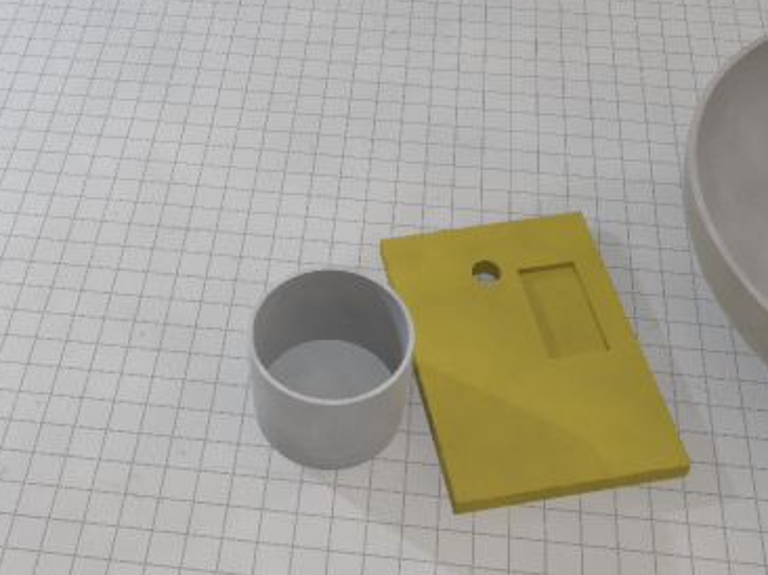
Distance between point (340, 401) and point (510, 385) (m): 0.103
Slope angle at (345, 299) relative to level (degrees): 89
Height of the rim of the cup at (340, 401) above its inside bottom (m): 0.054
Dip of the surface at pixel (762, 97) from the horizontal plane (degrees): 65
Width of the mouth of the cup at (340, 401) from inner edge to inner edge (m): 0.069
